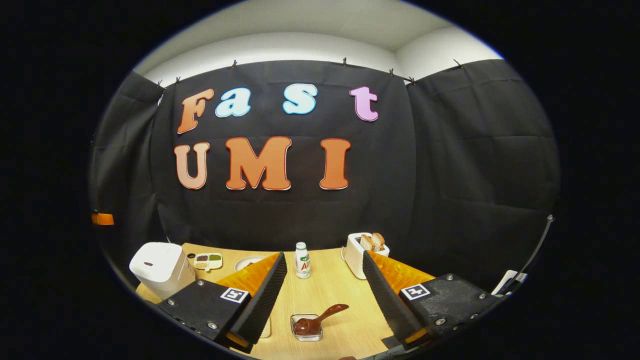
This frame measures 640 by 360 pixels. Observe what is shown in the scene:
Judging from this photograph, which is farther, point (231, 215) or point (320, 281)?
point (231, 215)

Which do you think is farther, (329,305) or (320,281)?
(320,281)

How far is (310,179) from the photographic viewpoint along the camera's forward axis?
864 mm

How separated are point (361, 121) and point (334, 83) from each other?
0.32m

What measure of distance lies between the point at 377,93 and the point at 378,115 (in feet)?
0.64

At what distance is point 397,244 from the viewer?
38.03 inches

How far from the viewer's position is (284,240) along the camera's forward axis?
882 mm

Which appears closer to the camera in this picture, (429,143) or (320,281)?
(320,281)

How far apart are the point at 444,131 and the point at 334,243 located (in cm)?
101.4

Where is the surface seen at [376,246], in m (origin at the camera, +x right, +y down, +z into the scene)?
(0.204, 0.266, 0.538)

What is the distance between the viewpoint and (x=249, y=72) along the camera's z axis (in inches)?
28.33

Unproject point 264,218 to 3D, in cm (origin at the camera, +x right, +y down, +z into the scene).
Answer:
(-32.4, 22.1, 84.8)

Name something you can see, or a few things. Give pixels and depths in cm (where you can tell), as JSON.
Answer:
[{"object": "wooden table", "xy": [330, 295], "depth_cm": 44.7}, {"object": "rice cooker", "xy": [160, 267]}]

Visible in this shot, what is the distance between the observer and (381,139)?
35.55 inches

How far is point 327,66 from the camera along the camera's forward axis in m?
0.79

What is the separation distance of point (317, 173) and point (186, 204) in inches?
34.75

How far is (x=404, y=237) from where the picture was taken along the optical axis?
96.8 centimetres

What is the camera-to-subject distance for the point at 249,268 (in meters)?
0.10
